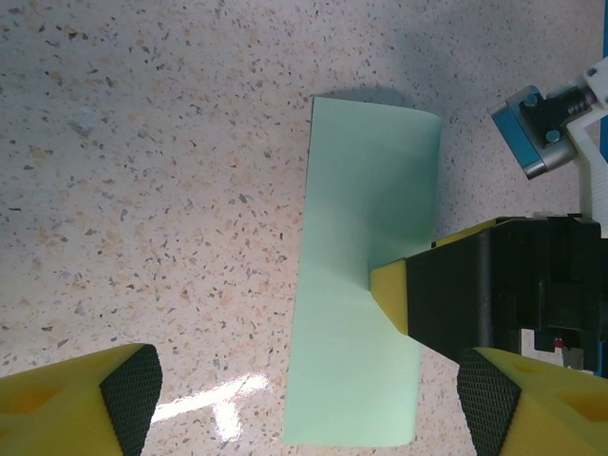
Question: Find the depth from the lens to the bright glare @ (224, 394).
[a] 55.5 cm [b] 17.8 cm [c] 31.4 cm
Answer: [b]

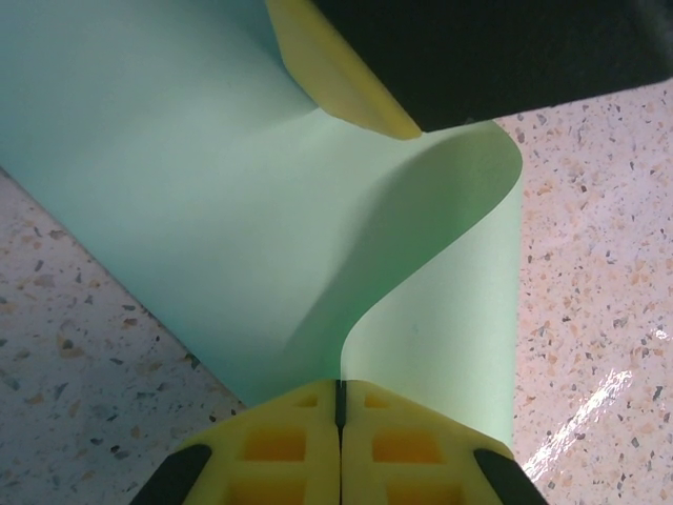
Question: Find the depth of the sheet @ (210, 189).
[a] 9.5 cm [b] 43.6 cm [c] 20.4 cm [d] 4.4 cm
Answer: [a]

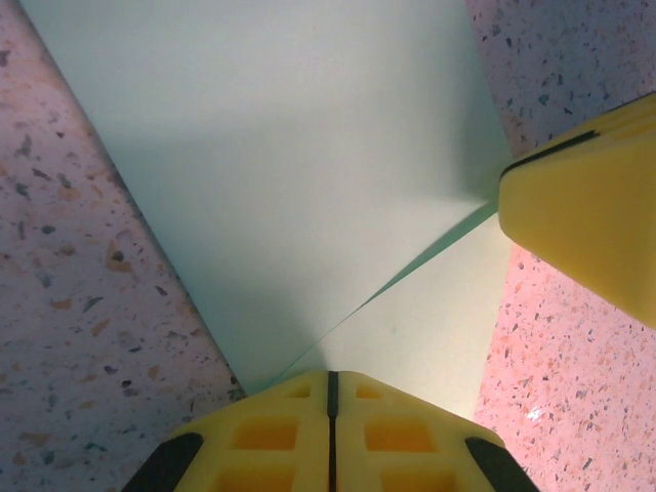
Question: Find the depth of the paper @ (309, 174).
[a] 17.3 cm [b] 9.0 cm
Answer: [b]

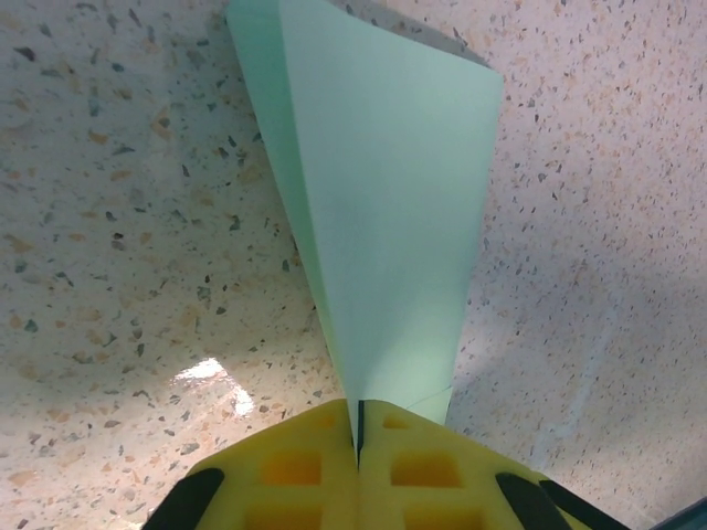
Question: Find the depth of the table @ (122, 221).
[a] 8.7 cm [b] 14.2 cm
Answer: [a]

